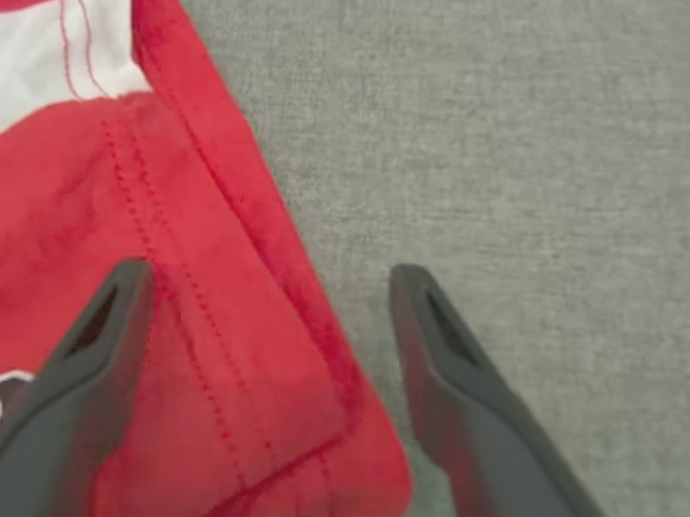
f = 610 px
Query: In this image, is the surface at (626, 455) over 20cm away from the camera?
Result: no
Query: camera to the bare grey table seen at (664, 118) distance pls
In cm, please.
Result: 13.7cm
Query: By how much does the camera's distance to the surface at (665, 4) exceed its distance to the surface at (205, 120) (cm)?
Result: 2.5cm
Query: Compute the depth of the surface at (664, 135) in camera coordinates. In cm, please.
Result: 13.5cm
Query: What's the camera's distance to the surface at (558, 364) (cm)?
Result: 11.4cm
